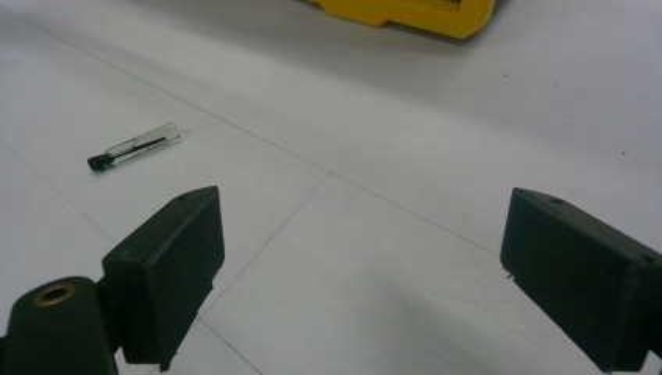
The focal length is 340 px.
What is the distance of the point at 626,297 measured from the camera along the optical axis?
0.06 metres

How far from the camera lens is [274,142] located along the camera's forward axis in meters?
0.20

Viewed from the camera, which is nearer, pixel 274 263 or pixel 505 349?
pixel 505 349

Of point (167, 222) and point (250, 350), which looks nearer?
point (167, 222)

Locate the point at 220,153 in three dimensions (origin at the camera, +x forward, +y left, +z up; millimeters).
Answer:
(200, 64, 20)

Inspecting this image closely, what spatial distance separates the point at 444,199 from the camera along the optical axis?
0.17m

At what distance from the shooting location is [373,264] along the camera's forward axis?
149mm

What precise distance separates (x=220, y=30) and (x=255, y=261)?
0.735 feet

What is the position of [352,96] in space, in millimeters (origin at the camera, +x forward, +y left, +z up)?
(221, -14, 59)

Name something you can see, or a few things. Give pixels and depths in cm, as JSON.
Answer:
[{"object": "vial", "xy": [135, 149], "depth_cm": 19.9}]

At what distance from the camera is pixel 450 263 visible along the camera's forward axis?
14.7cm

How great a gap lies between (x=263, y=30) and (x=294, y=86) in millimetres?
86

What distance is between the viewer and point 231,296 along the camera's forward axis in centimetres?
14.6

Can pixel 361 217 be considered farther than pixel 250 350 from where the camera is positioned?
Yes

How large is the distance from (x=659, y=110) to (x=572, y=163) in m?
0.07

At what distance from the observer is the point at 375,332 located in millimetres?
132

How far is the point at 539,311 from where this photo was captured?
13.2cm

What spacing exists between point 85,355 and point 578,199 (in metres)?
0.19
